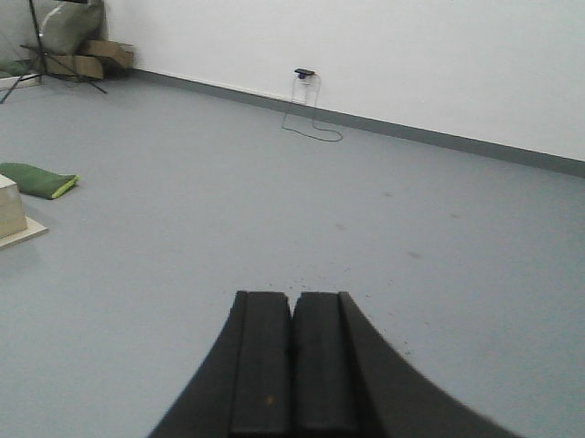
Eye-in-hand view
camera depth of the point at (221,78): 3.94 metres.
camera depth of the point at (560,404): 1.23 metres.
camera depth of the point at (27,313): 1.45 metres.
